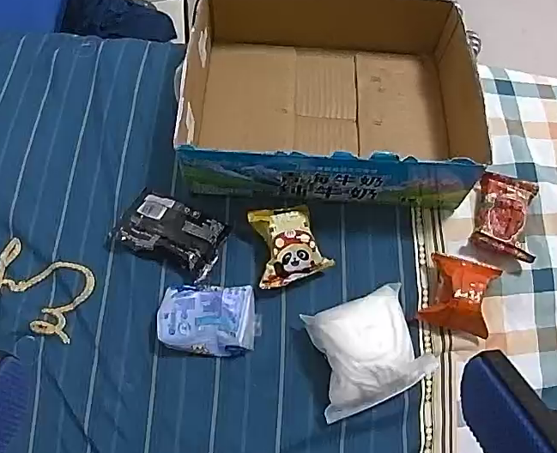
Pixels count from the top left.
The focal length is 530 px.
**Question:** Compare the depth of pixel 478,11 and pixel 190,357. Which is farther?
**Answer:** pixel 478,11

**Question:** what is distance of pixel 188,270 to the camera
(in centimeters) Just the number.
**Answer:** 60.0

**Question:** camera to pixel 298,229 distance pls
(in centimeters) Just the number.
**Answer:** 59.1

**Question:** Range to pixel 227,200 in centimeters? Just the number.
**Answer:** 64.1

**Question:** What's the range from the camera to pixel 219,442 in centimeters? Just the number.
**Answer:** 52.8

